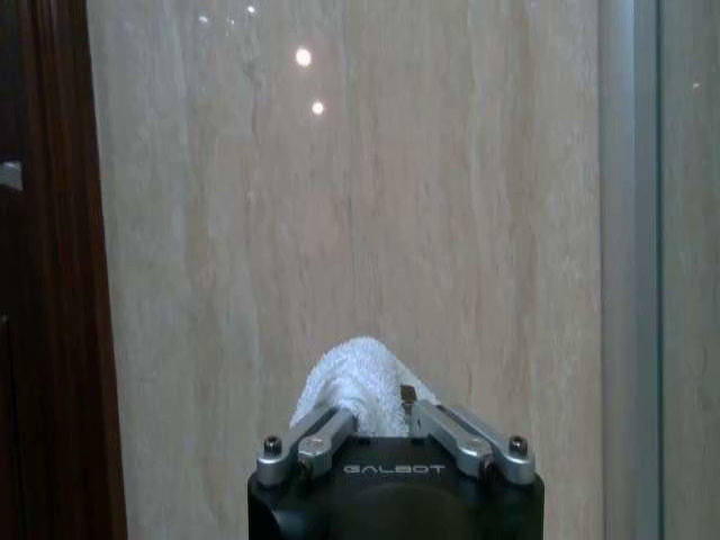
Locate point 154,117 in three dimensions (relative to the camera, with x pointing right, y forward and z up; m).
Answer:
(-0.202, 0.351, 0.115)

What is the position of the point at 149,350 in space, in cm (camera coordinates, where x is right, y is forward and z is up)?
(-21.2, 35.9, -5.5)

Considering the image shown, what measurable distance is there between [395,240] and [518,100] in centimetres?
16.3

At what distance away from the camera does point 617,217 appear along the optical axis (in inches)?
14.05

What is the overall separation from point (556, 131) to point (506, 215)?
0.082 m

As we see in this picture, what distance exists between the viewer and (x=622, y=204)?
352 millimetres

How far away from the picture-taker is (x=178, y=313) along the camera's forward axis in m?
0.359

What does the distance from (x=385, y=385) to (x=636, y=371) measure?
29.8 cm

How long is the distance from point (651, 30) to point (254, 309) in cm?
42.2

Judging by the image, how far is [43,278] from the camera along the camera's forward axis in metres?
0.334

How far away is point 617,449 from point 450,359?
7.11 inches

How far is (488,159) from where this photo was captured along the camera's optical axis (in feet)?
1.202

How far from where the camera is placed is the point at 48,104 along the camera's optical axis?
12.93 inches

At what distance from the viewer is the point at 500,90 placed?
1.195ft

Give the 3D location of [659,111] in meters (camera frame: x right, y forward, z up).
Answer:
(0.272, 0.330, 0.112)

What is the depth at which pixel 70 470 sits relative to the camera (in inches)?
13.49

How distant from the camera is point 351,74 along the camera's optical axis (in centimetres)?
35.7

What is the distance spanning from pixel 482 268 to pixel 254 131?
249 mm
